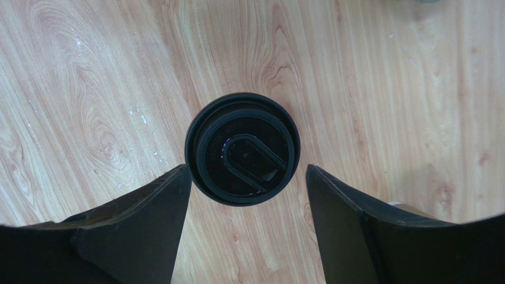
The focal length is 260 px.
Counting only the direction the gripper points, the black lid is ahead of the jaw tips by 3.3cm.
